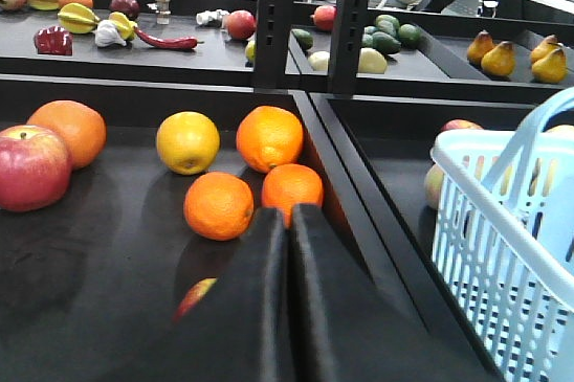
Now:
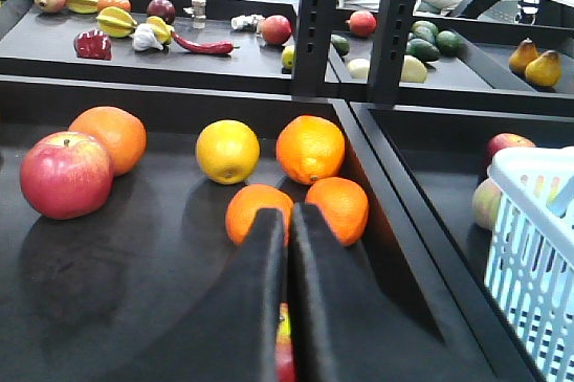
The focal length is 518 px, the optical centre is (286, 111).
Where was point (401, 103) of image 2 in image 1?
[359, 93]
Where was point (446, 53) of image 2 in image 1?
[408, 46]
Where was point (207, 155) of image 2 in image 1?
[167, 146]
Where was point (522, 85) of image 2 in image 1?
[477, 75]
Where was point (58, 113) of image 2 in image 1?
[17, 108]
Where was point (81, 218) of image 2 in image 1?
[39, 210]
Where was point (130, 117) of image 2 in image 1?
[89, 111]
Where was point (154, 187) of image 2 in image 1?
[114, 179]
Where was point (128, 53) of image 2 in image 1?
[90, 49]
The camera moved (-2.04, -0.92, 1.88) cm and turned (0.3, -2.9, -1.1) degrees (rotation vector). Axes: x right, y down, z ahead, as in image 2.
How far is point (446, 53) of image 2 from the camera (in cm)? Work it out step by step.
Match in image 1: (408, 46)
Lens distortion: small
With the camera's turn undone = (408, 46) rotated by (-0.3, 2.9, 1.1) degrees = (437, 51)
Shift in x = 437 - 446 = -9 px, too small to triangulate
Depth by eye ≈ 147.1 cm
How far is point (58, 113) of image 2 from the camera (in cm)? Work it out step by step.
Match in image 1: (17, 108)
Lens distortion: small
With the camera's turn undone = (17, 108) rotated by (-0.3, 2.9, 1.1) degrees = (50, 106)
Shift in x = 50 - 58 = -8 px, too small to triangulate
Depth by eye ≈ 79.4 cm
